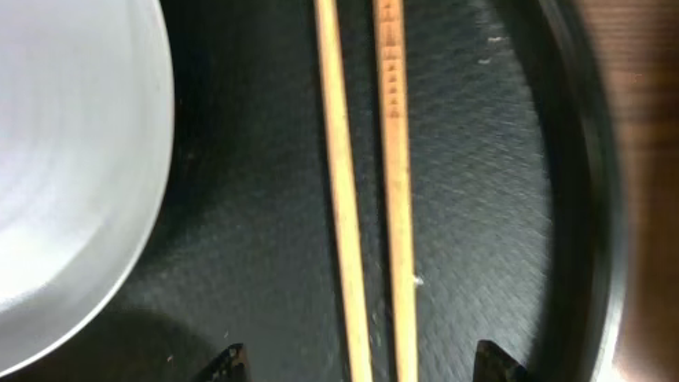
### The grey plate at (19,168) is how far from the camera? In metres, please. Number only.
0.152

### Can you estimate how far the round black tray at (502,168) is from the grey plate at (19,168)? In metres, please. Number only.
0.161

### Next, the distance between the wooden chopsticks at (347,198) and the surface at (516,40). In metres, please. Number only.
0.077

